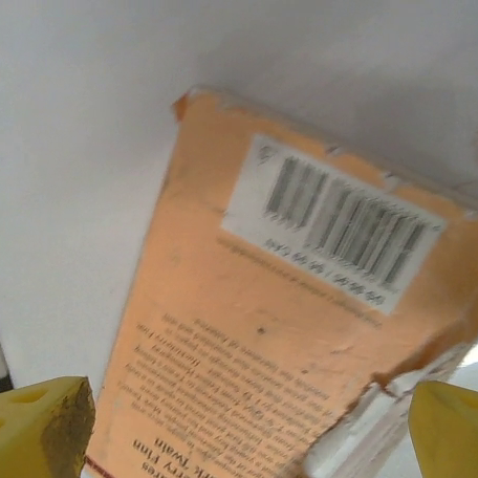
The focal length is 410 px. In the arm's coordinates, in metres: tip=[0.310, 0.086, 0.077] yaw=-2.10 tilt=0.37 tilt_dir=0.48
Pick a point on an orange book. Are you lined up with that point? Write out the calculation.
Orange book: pixel (322, 304)
Spot straight below the gripper: (290, 328)
Offset right in the picture ~ 0.010 m
Offset up in the picture ~ 0.009 m
Picture right, in the arm's axes = (cos(yaw), sin(yaw)) = (cos(-2.10), sin(-2.10)) = (-0.505, -0.863)
Picture up, in the arm's axes = (-sin(yaw), cos(yaw)) = (0.863, -0.505)
Move = offset right * picture right + offset up * picture up = 0.010 * (-0.505, -0.863) + 0.009 * (0.863, -0.505) = (0.003, -0.013) m
Target = tip + move = (0.310, 0.086) + (0.003, -0.013) = (0.313, 0.073) m
Distance to move = sqrt(0.003**2 + (-0.013)**2) = 0.013 m
Lined up (within 0.02 m)? 0.013 < 0.02, so yes
